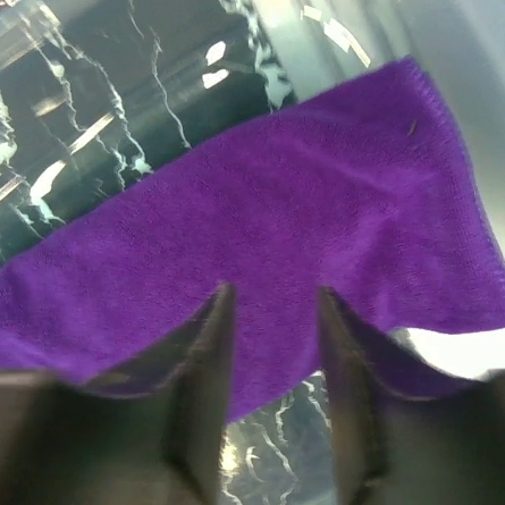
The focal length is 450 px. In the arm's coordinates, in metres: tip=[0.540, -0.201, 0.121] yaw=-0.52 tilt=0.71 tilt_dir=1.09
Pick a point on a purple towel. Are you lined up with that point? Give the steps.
Purple towel: at (287, 221)
Going straight down, the gripper lands at: (282, 250)
Offset right in the image ~ 0.002 m
Offset up in the image ~ 0.014 m
Image right, in the arm's axes = (cos(yaw), sin(yaw)) = (cos(-0.52), sin(-0.52)) = (0.868, -0.497)
Image up, in the arm's axes = (-sin(yaw), cos(yaw)) = (0.497, 0.868)
Move = offset right * image right + offset up * image up = 0.002 * (0.868, -0.497) + 0.014 * (0.497, 0.868) = (0.009, 0.011) m
Target = tip + move = (0.540, -0.201) + (0.009, 0.011) = (0.549, -0.190) m
Length of the move = sqrt(0.009**2 + 0.011**2) = 0.014 m
Lined up (within 0.02 m)? 0.014 < 0.02, so yes
